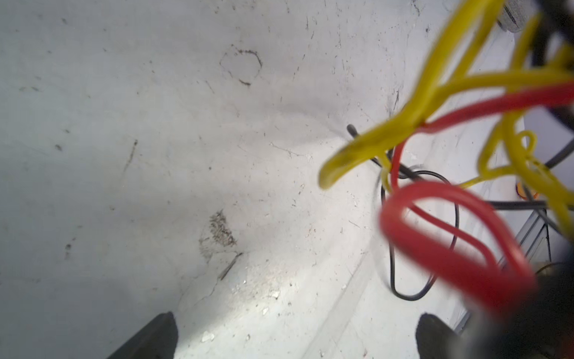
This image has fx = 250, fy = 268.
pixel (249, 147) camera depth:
14.2 centimetres
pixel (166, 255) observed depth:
11.6 centimetres
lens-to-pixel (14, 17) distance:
9.5 centimetres
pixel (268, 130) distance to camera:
14.8 centimetres
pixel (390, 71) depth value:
21.9 centimetres
